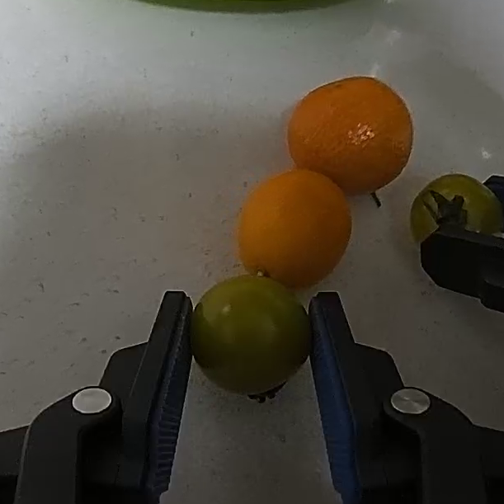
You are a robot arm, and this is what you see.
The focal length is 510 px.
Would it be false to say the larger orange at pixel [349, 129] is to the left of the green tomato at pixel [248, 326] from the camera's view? Yes.
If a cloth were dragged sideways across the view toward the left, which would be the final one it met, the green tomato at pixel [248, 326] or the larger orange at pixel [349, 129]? The green tomato.
